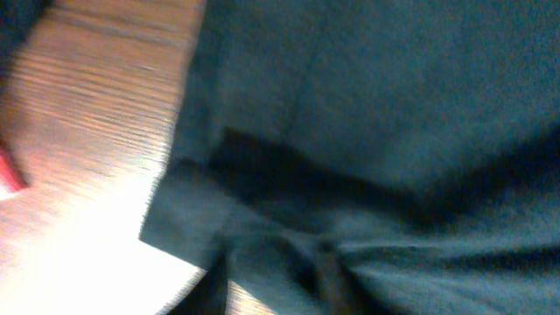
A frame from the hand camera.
hey which is further back, point (383,202) or point (141,177)
Answer:
Point (141,177)
Estimate the camera's range to point (191,241). Roughly is fine.
Answer:
11 centimetres
What's the camera's distance to point (334,242)? Roughly is fine.
Answer:
9 centimetres
distance from camera to point (227,73)? Roughly is fine.
Answer:
9 centimetres
How far from the camera would you say point (286,290) is? Roughly is fine.
Answer:
10 centimetres
What's the range from the camera to point (55,104)? Roughly is fine.
Answer:
11 centimetres
